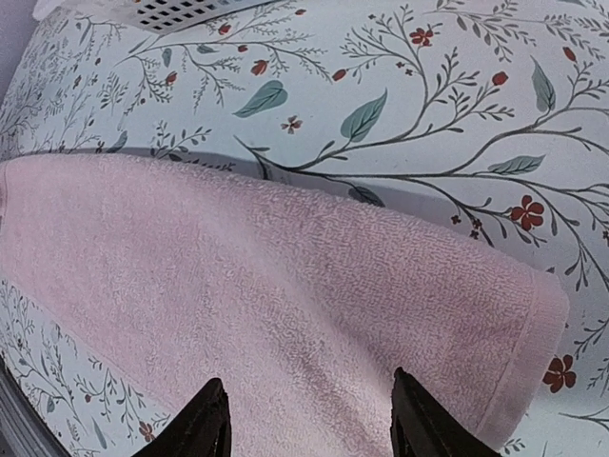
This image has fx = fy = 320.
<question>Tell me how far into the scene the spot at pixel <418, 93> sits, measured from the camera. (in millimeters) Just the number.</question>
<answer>145</answer>
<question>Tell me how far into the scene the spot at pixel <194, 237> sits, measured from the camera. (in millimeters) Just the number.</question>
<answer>167</answer>
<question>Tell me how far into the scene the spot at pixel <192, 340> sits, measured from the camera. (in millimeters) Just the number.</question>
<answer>160</answer>
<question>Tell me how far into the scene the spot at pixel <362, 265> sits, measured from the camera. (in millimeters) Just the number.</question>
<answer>124</answer>
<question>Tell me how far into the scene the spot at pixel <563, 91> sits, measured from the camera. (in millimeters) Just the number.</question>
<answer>117</answer>
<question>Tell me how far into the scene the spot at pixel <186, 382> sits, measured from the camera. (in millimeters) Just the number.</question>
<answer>159</answer>
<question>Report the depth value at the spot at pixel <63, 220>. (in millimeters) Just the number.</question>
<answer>226</answer>
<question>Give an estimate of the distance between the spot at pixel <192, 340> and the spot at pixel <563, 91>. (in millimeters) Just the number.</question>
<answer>234</answer>
